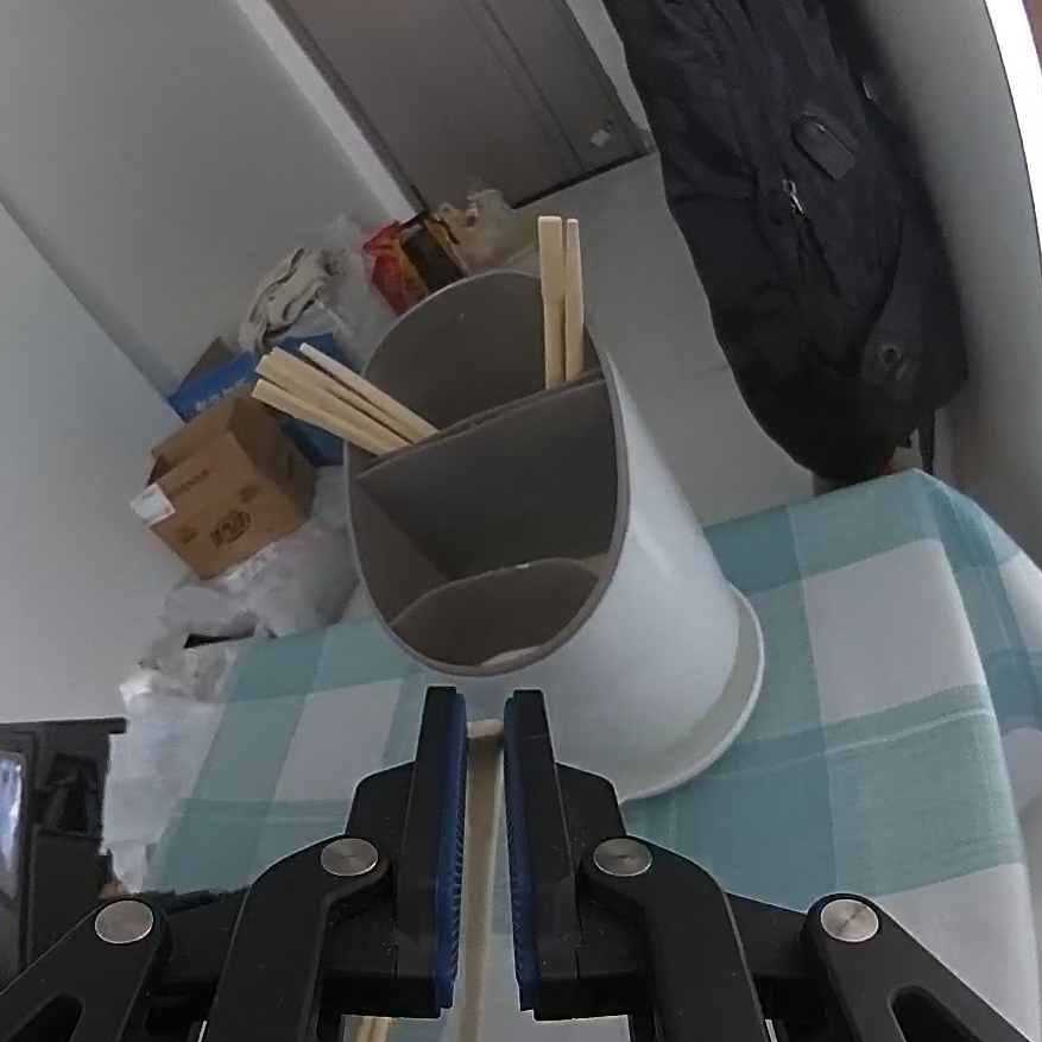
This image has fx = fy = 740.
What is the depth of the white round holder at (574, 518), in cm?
27.5
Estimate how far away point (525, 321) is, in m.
0.248
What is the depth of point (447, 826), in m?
0.085
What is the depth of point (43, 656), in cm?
103.7
